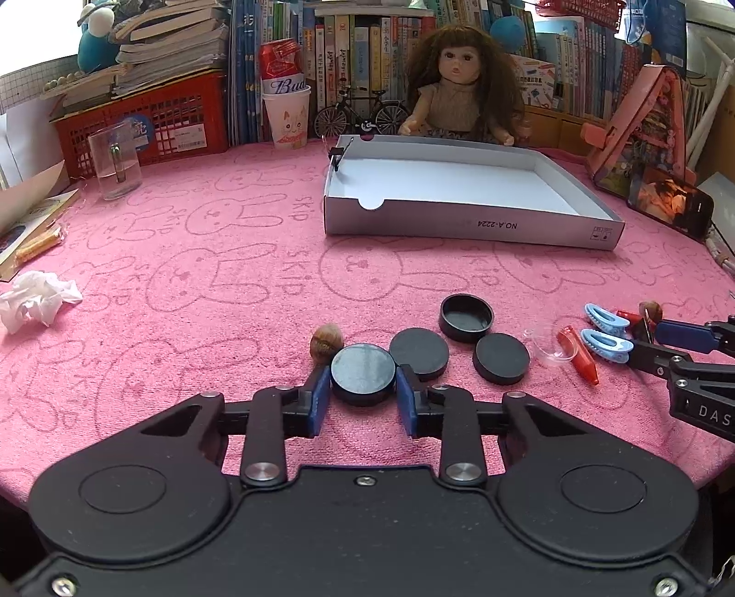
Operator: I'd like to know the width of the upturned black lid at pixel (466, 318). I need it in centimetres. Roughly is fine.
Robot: 3 centimetres
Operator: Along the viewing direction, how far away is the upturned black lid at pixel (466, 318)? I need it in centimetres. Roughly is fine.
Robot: 21 centimetres
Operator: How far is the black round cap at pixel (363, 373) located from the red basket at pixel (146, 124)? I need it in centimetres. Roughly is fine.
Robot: 62 centimetres
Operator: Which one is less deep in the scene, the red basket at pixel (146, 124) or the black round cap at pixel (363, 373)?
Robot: the black round cap
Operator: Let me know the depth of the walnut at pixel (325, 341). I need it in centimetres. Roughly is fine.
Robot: 18 centimetres
